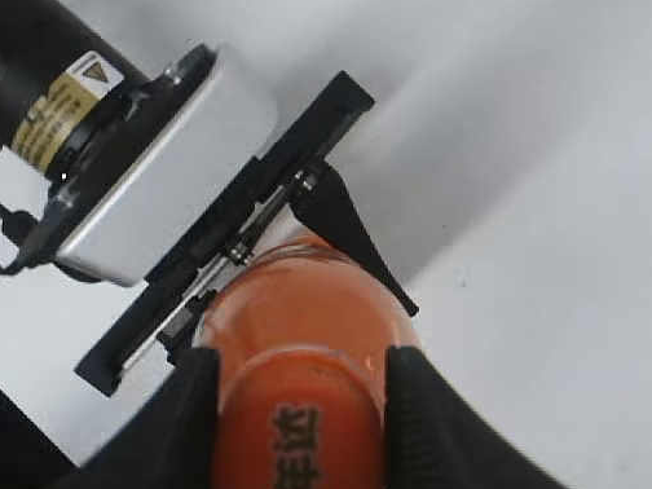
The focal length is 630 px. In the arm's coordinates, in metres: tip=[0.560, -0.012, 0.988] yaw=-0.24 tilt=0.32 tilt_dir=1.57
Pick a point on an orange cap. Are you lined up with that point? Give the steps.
Orange cap: at (298, 458)
Going straight down, the gripper lands at: (304, 397)
Error right in the image ≈ 0.000 m
Error up in the image ≈ -0.004 m
Image right, in the arm's axes = (cos(yaw), sin(yaw)) = (cos(-0.24), sin(-0.24)) = (0.971, -0.238)
Image up, in the arm's axes = (-sin(yaw), cos(yaw)) = (0.238, 0.971)
Move = error right * image right + error up * image up = 0.000 * (0.971, -0.238) + (-0.004) * (0.238, 0.971) = (-0.001, -0.004) m
Target = tip + move = (0.560, -0.012) + (-0.001, -0.004) = (0.559, -0.016) m
Distance to move = sqrt((-0.001)^2 + (-0.004)^2) = 0.004 m
Lined up (within 0.02 m)? 0.004 < 0.02, so yes
